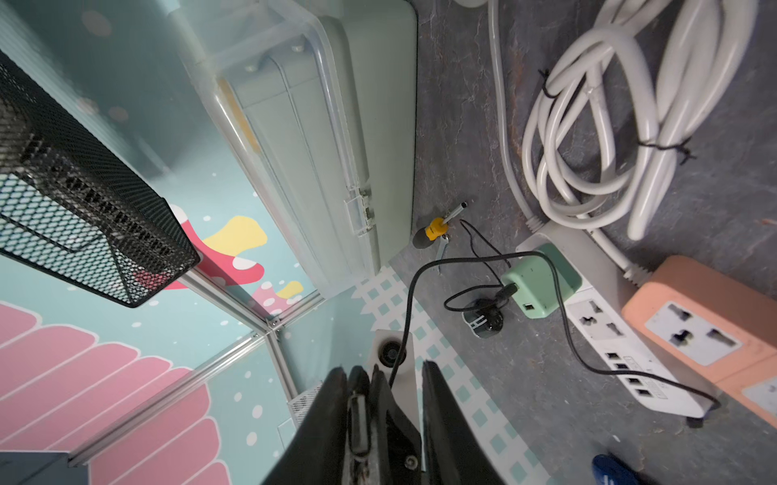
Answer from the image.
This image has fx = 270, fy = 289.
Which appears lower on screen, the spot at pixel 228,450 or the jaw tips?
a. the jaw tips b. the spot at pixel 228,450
b
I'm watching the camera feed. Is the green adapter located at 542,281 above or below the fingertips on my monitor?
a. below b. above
b
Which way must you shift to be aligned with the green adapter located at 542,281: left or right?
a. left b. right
b
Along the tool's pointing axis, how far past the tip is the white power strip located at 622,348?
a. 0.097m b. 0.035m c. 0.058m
a
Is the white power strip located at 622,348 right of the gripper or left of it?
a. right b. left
a
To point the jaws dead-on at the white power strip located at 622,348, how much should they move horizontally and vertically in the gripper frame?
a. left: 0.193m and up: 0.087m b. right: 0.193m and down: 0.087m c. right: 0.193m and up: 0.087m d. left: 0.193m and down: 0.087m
b
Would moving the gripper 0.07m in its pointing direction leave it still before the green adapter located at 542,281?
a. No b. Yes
b
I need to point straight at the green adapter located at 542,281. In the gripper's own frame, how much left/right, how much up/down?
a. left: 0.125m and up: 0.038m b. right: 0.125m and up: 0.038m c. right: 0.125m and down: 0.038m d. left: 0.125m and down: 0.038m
c
